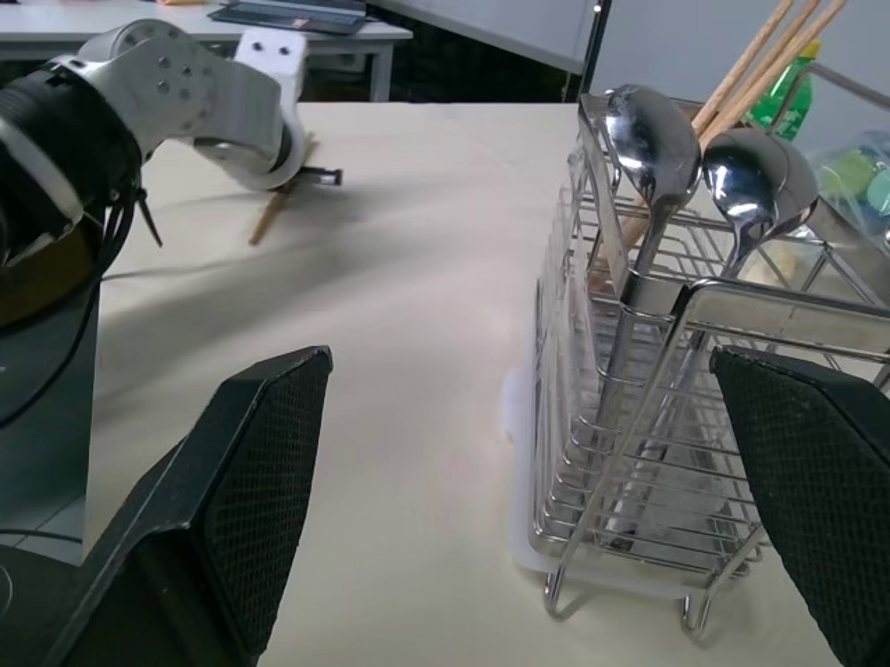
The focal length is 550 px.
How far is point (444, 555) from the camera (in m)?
0.226
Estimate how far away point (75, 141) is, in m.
0.245
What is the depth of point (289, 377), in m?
0.081
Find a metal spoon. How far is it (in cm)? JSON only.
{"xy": [654, 138], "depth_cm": 19.0}
